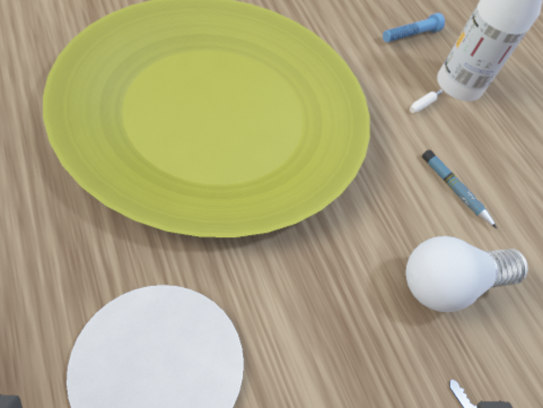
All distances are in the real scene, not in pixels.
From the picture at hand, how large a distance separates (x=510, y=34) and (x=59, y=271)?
1.302 feet

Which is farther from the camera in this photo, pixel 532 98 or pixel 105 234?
pixel 532 98

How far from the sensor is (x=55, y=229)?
1.075ft

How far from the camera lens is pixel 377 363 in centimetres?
31.1

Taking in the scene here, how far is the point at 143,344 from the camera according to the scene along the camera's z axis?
0.956 feet

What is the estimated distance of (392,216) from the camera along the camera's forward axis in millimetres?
376

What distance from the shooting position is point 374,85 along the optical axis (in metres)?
0.456

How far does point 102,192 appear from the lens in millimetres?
325

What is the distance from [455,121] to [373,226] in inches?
6.11

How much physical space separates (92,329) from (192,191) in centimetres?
11.6

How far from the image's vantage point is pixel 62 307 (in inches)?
11.82

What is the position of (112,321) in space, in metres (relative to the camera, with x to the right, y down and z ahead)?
(-0.098, 0.073, 0.296)

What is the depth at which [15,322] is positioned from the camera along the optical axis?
0.291 metres

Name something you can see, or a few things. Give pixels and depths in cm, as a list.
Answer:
- bottle (498, 25): 39.6 cm
- pen (457, 187): 39.2 cm
- plate (206, 116): 39.7 cm
- bolt (415, 28): 49.3 cm
- bulb (460, 272): 30.0 cm
- plug (425, 101): 44.2 cm

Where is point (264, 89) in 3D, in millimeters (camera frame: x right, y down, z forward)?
(-6, -101, 424)

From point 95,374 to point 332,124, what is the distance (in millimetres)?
259
